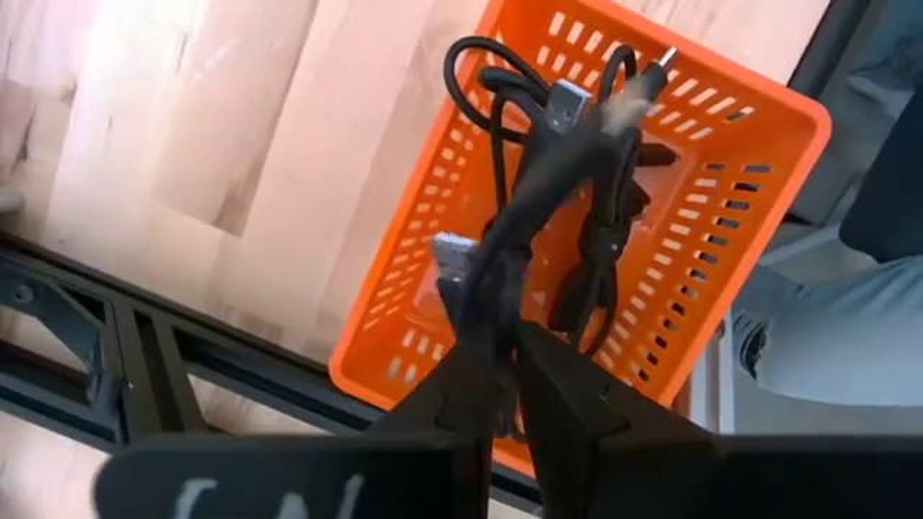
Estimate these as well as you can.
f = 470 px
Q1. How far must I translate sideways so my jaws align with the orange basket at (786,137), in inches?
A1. Right by 4.0 inches

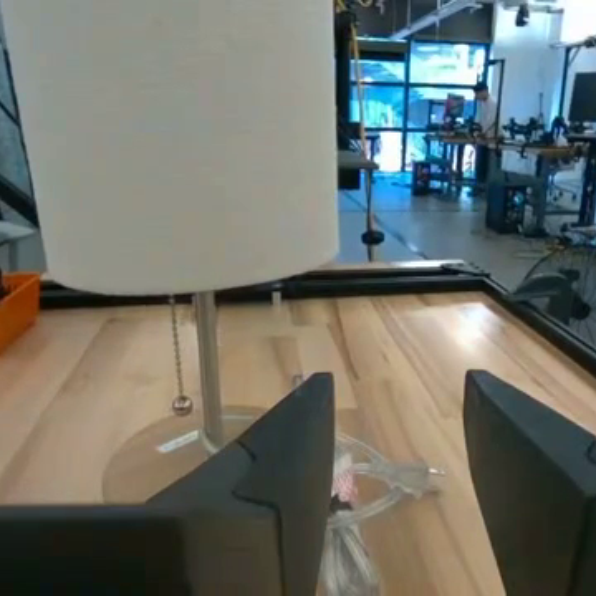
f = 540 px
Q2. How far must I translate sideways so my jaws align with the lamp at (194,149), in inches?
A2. Left by 3.0 inches

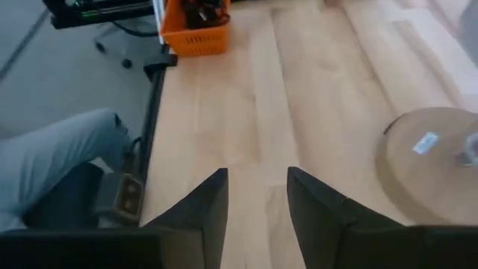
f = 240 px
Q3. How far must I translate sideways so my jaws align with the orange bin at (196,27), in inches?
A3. Left by 3.1 inches

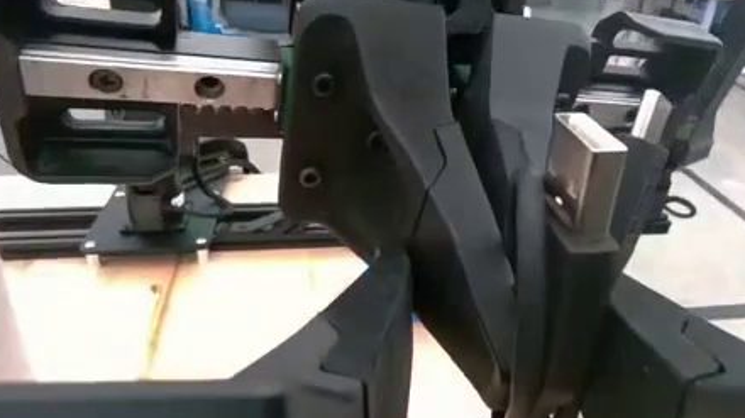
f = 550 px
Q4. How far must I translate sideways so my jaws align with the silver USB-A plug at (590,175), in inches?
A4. Right by 0.5 inches

